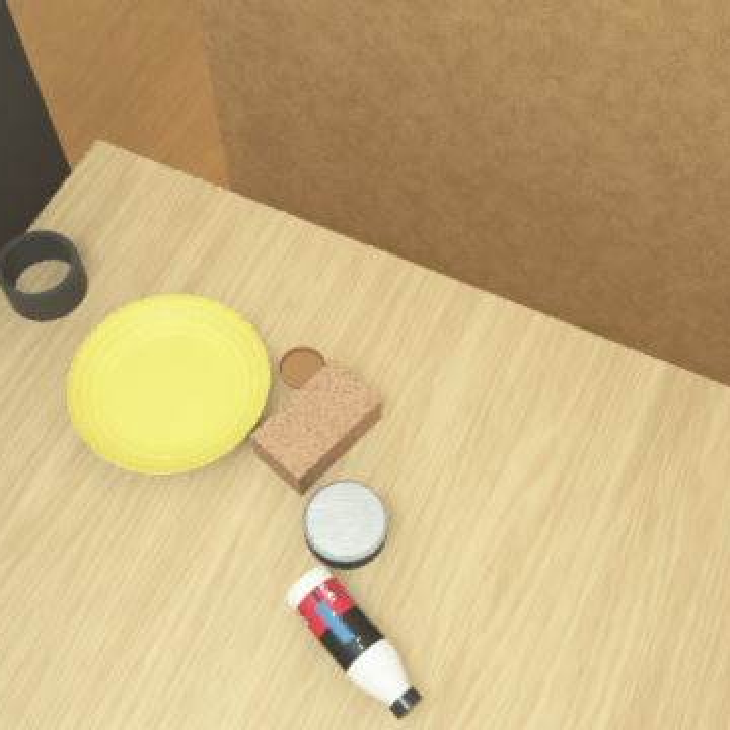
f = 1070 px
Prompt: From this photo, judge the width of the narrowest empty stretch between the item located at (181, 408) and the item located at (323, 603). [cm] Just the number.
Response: 16.0

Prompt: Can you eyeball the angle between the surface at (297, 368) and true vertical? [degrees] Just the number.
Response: 89

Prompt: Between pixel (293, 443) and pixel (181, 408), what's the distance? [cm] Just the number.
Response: 14.6

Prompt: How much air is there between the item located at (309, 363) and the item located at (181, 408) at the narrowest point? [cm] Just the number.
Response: 1.5

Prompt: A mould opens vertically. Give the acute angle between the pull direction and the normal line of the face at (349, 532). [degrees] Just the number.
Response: 0

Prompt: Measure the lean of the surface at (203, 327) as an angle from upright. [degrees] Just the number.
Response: 70

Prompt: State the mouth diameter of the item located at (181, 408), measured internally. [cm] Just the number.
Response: 21.3

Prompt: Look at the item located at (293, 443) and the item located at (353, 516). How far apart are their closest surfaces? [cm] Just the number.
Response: 1.6

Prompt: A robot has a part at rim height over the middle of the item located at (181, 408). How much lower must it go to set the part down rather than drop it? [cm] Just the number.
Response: 2.2

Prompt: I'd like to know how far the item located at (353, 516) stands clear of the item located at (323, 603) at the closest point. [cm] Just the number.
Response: 0.8

